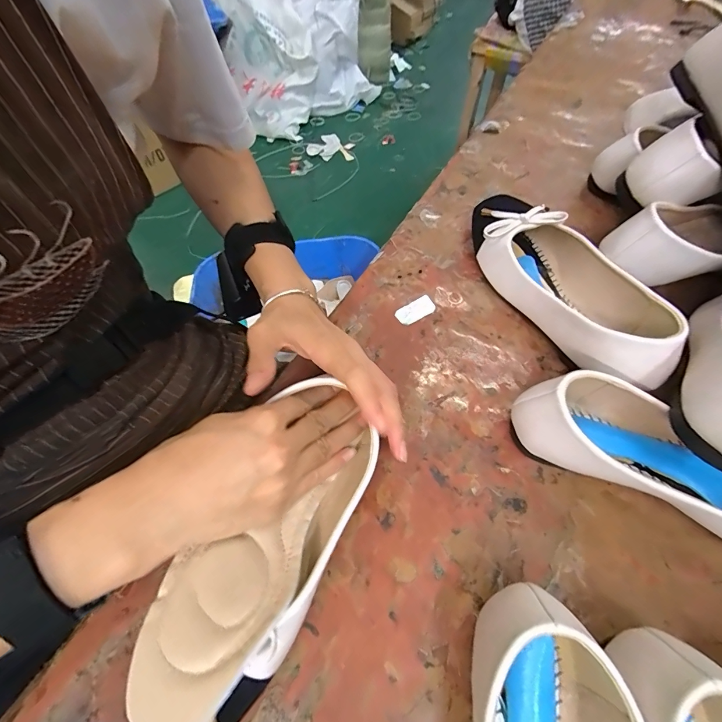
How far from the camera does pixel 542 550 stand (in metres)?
0.25

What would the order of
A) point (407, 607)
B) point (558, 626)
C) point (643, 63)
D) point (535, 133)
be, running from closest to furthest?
point (558, 626), point (407, 607), point (535, 133), point (643, 63)

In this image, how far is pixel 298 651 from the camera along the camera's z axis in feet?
0.75

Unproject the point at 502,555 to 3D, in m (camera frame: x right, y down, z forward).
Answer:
(0.096, 0.132, 0.249)

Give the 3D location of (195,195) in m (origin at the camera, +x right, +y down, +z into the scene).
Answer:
(-0.156, -0.157, 0.346)

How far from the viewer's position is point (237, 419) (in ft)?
0.74

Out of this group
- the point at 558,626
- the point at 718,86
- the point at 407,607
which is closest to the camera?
the point at 558,626

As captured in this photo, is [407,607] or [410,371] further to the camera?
[410,371]

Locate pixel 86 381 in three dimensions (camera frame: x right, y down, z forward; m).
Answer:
(-0.215, 0.016, 0.287)

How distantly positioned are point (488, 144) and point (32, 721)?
69.0 cm

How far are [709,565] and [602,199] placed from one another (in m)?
0.37

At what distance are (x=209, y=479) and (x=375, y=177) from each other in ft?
6.49

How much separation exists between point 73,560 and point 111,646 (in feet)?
0.34

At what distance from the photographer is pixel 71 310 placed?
237 mm

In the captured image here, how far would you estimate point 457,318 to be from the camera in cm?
35.1

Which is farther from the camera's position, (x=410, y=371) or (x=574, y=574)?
(x=410, y=371)

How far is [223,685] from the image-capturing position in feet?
0.57

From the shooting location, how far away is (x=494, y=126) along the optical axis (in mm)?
511

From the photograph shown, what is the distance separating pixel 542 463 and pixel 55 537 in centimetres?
30.2

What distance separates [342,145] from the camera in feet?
5.90

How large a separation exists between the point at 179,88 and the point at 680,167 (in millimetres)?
412

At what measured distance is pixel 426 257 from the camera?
391 millimetres
